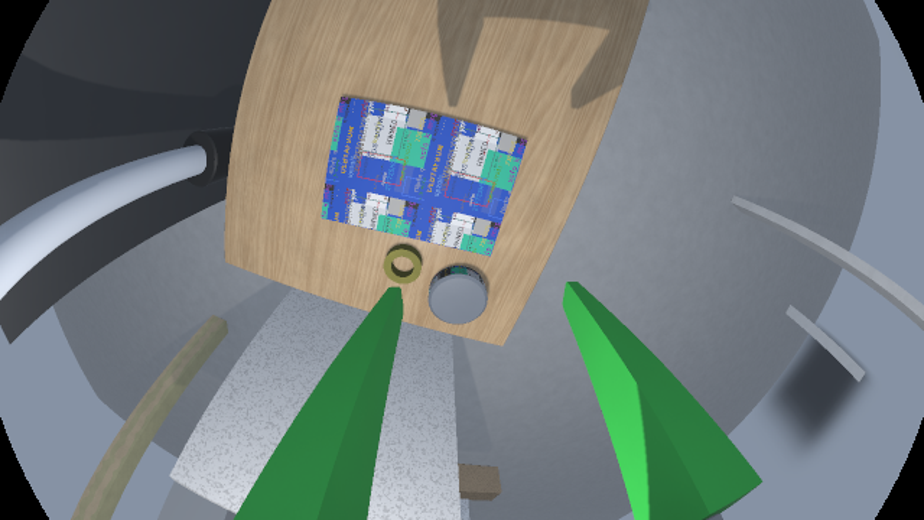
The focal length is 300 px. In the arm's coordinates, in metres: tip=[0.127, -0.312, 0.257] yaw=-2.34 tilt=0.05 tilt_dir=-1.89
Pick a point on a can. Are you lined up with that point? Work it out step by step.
Can: at (458, 295)
Going straight down, the gripper lands at: (460, 190)
Offset right in the picture ≈ -0.009 m
Offset up in the picture ≈ -0.141 m
Picture right, in the arm's axes = (cos(yaw), sin(yaw)) = (cos(-2.34), sin(-2.34)) = (-0.696, -0.718)
Picture up, in the arm's axes = (-sin(yaw), cos(yaw)) = (0.718, -0.696)
Move = offset right * picture right + offset up * picture up = -0.009 * (-0.696, -0.718) + (-0.141) * (0.718, -0.696) = (-0.095, 0.105) m
New position = tip + move = (0.127, -0.312) + (-0.095, 0.105) = (0.032, -0.207) m
Distance to move = sqrt((-0.095)^2 + 0.105^2) = 0.142 m
Lined up (within 0.02 m)? 0.142 >= 0.02, so no
